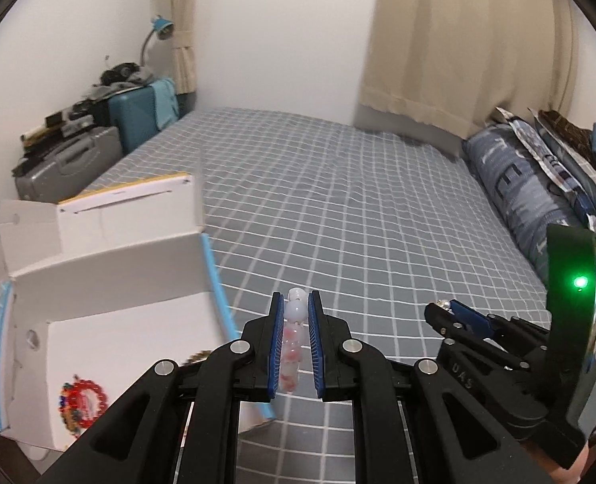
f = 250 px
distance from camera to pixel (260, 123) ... 97.5 cm
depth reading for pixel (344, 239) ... 51.9 cm
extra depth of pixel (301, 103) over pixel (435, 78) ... 31.2 cm
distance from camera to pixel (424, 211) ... 67.7 cm
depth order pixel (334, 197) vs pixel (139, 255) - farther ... pixel (334, 197)
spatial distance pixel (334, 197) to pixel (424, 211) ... 29.2 cm
